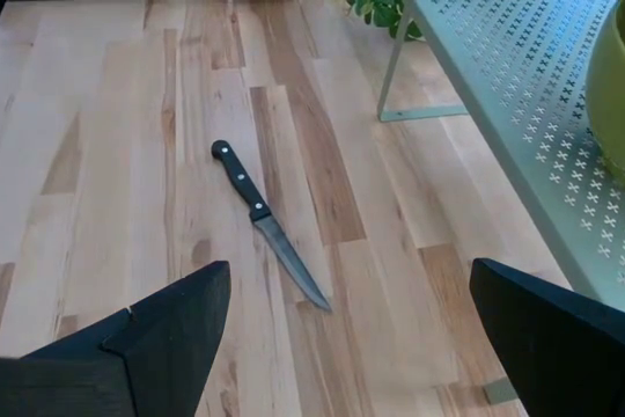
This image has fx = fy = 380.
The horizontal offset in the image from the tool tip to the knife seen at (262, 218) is 0.068m left.
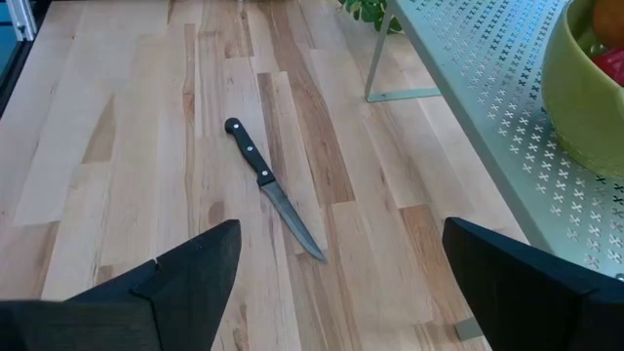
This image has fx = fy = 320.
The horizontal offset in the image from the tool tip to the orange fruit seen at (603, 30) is 0.183m right.
